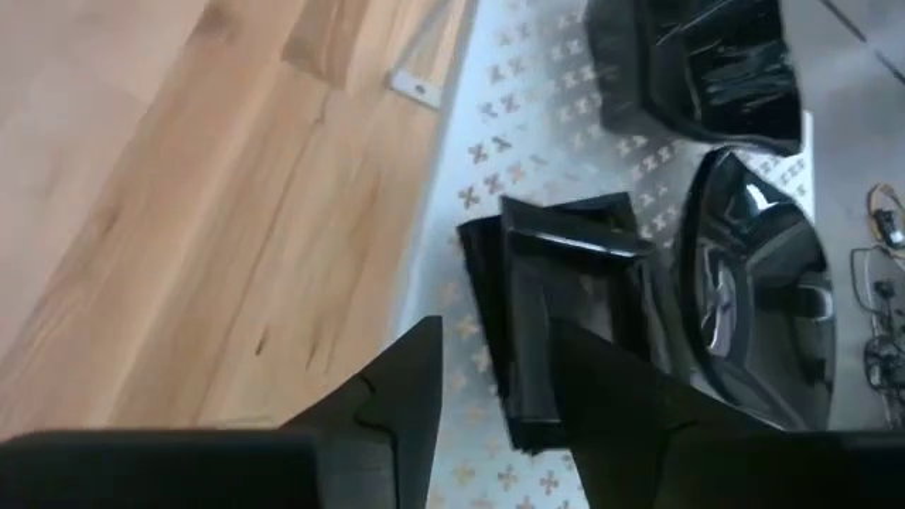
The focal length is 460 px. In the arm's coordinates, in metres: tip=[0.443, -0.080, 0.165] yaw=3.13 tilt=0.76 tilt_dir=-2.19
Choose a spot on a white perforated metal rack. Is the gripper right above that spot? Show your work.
White perforated metal rack: pixel (494, 127)
Spot straight below the gripper: (328, 355)
Offset right in the image ≈ 0.017 m
Offset up in the image ≈ 0.073 m
Image right, in the arm's axes = (cos(yaw), sin(yaw)) = (cos(3.13), sin(3.13)) = (-1.000, 0.012)
Image up, in the arm's axes = (-sin(yaw), cos(yaw)) = (-0.012, -1.000)
Move = offset right × image right + offset up × image up = 0.017 × (-1.000, 0.012) + 0.073 × (-0.012, -1.000) = (-0.018, -0.073) m
Target = tip + move = (0.443, -0.080) + (-0.018, -0.073) = (0.425, -0.153) m
Length of the move = √((-0.018)² + (-0.073)²) = 0.075 m
Lined up (within 0.02 m)? 0.075 ≥ 0.02, so no
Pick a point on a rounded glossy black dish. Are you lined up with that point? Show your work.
Rounded glossy black dish: pixel (748, 283)
Spot straight below the gripper: (328, 355)
Offset right in the image ≈ 0.115 m
Offset up in the image ≈ 0.024 m
Image right, in the arm's axes = (cos(yaw), sin(yaw)) = (cos(3.13), sin(3.13)) = (-1.000, 0.012)
Image up, in the arm's axes = (-sin(yaw), cos(yaw)) = (-0.012, -1.000)
Move = offset right × image right + offset up × image up = 0.115 × (-1.000, 0.012) + 0.024 × (-0.012, -1.000) = (-0.115, -0.023) m
Target = tip + move = (0.443, -0.080) + (-0.115, -0.023) = (0.328, -0.103) m
Length of the move = √((-0.115)² + (-0.023)²) = 0.117 m
Lined up (within 0.02 m)? 0.117 ≥ 0.02, so no
